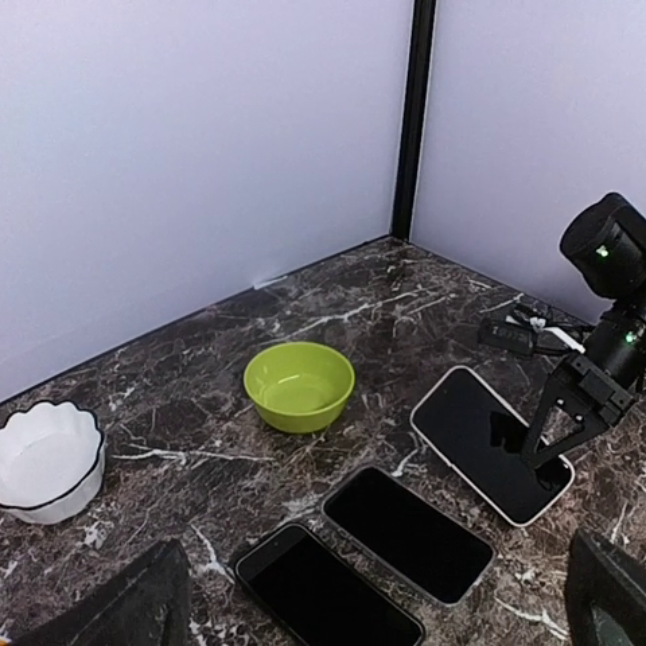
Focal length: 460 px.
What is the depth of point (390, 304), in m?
0.695
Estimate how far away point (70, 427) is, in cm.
40.3
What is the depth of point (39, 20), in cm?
32.7
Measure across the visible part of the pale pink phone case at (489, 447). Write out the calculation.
True size ≈ 7.5 cm
Endpoints: (461, 477), (519, 417)
Size in pixels = √((519 - 461)² + (477 - 417)²) = 83 px
